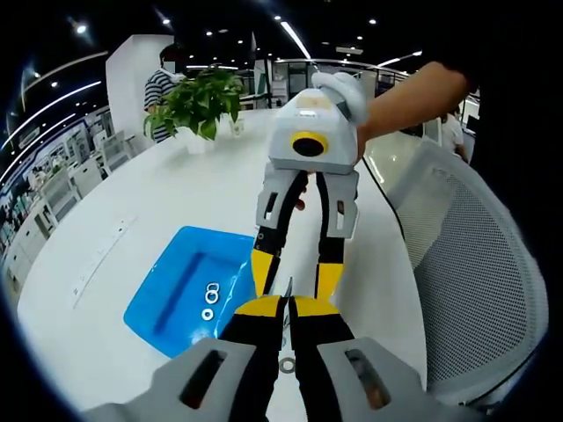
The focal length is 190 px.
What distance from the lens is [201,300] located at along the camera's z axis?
0.669 feet

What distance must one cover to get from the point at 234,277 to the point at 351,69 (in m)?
6.500

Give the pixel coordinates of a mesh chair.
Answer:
(474, 265)

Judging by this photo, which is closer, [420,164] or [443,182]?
[443,182]

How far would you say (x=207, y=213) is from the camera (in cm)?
35.1

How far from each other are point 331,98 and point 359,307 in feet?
0.735

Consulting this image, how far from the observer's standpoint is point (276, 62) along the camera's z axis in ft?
15.132

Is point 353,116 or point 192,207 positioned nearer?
point 353,116

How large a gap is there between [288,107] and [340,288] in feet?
0.695

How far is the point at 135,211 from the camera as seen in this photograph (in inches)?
14.49

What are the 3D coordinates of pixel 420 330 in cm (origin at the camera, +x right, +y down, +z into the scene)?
(16.8, 14.8, 15.1)

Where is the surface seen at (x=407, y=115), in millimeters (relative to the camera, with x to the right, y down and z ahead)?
(166, -131, 187)

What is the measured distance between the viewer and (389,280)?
0.218m

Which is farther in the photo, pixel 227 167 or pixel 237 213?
pixel 227 167

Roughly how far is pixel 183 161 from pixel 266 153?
1.048 feet

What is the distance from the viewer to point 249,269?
21.0cm

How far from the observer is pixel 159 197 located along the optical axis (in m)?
0.412

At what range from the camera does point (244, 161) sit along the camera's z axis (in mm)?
546
